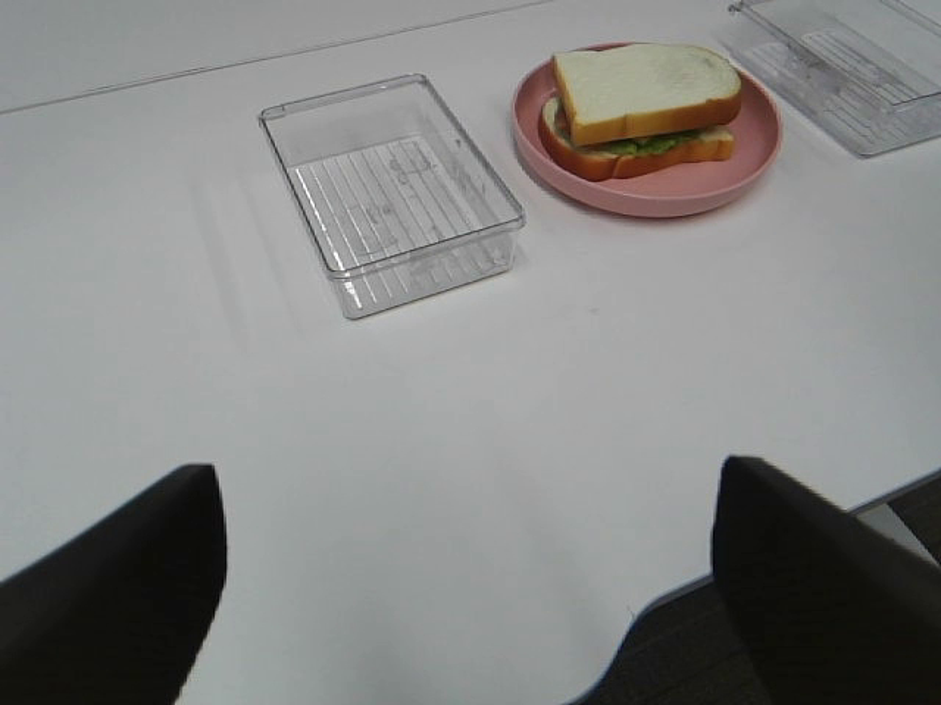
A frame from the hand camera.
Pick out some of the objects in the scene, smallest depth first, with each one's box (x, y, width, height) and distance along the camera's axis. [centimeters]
sandwich: [538, 44, 203, 137]; 53.1 cm
clear plastic basket: [260, 75, 265, 244]; 54.6 cm
pink plate: [513, 62, 269, 155]; 55.2 cm
clear plastic basket: [722, 0, 219, 156]; 66.4 cm

